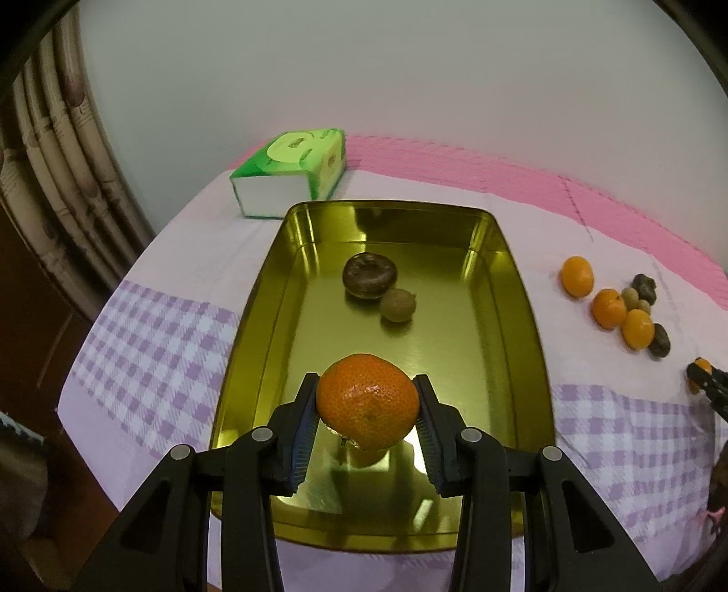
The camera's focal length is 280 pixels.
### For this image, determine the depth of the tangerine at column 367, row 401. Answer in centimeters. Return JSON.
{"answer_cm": 9}

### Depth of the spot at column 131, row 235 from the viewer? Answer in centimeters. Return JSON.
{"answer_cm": 74}

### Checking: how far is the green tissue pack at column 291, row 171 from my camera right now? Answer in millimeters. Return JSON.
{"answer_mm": 244}

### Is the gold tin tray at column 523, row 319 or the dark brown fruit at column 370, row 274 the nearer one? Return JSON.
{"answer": "gold tin tray"}

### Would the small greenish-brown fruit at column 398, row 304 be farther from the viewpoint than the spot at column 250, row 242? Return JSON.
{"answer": false}

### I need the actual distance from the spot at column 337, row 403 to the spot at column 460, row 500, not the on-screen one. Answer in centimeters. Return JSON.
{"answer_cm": 12}

